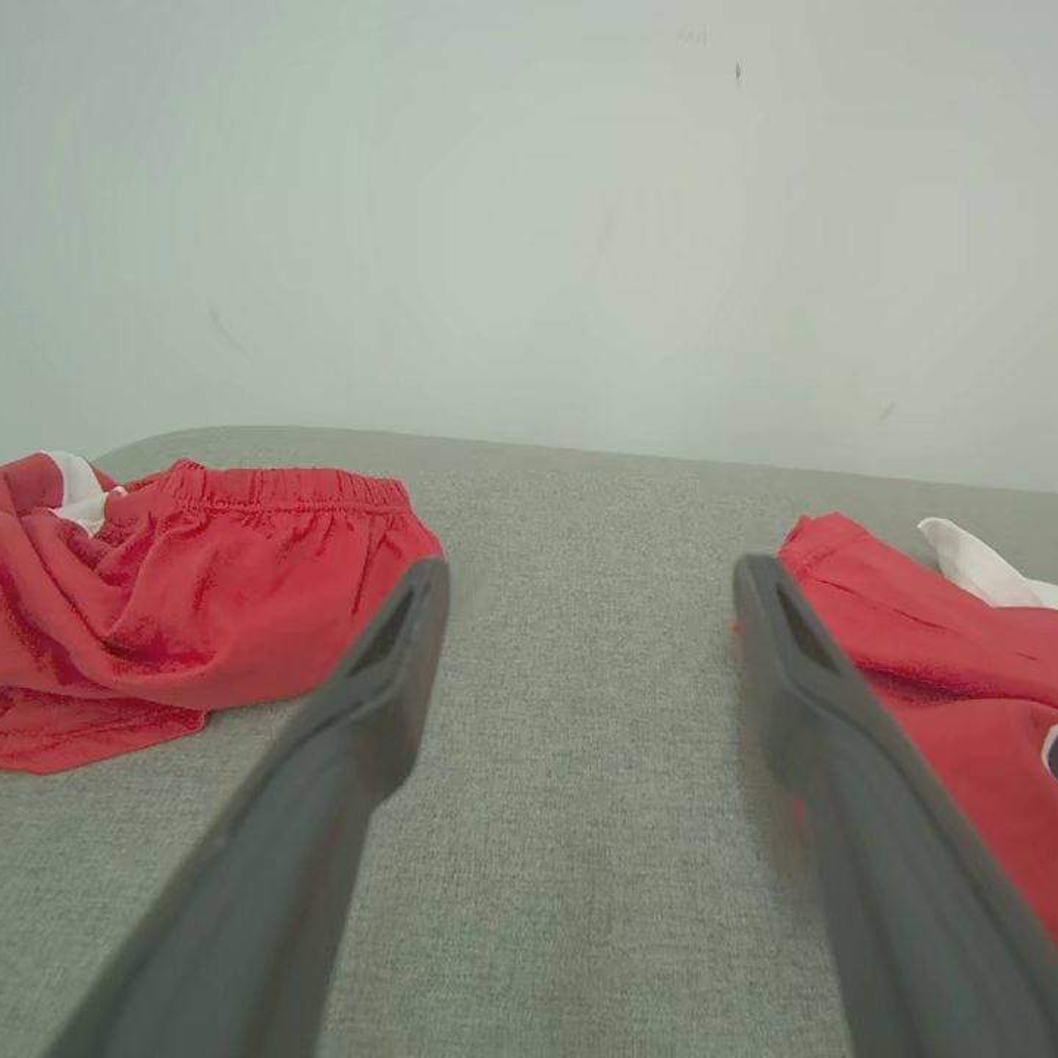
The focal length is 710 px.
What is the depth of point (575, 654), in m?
0.289
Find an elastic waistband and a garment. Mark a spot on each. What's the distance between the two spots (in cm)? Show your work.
Elastic waistband: at (310, 487), depth ≈ 27.1 cm
Garment: at (108, 607), depth ≈ 23.5 cm
Offset in the image plane ≈ 7.1 cm
Depth offset = 27.1 - 23.5 = 3.6 cm
Straight-line distance = √(offset in the image plane² + depth offset²) = √(7.1² + 3.6²) = 8.0 cm
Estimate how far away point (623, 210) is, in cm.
55.6
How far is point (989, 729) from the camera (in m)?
0.214
